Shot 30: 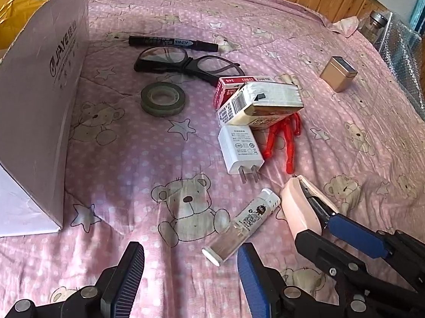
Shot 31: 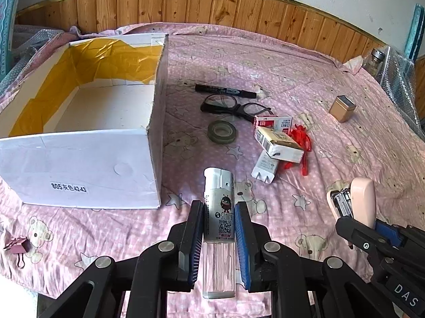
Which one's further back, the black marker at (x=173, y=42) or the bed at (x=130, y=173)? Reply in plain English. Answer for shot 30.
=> The black marker is the farther one.
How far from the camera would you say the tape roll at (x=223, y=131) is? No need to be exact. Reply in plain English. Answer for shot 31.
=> That's 347mm.
